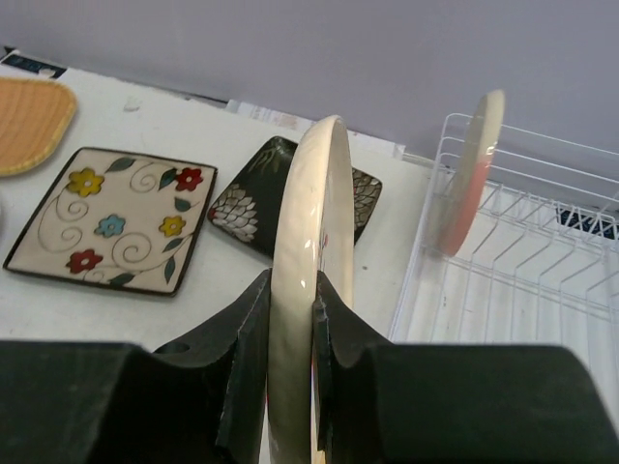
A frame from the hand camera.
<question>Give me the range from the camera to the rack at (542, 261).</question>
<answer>~54.4 centimetres</answer>
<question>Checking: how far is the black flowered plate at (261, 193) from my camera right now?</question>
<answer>~54.9 centimetres</answer>
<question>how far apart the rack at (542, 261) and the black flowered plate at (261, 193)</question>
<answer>~41.8 centimetres</answer>
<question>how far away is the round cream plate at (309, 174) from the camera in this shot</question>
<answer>~13.1 centimetres</answer>
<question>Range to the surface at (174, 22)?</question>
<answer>~59.0 centimetres</answer>
